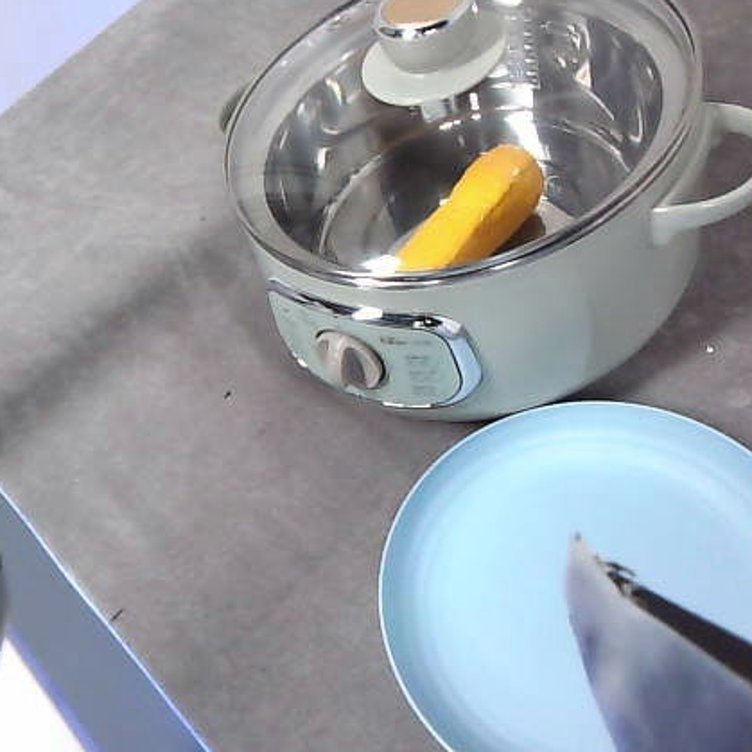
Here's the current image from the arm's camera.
Q1. Should someone behind the camera, looking the same way, grab the corn with their right or left hand to avoid reaching across their body?
A) right B) left
A1. A

Q2. If the lid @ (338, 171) and the corn were packed into a tray keeping their left-to-right order from the photo, which end would the corn go in, right or left?
A) right B) left
A2. A

Q3. If someone viewed this photo upside down, would the knob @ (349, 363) look lower than the corn to them?
A) no B) yes
A3. A

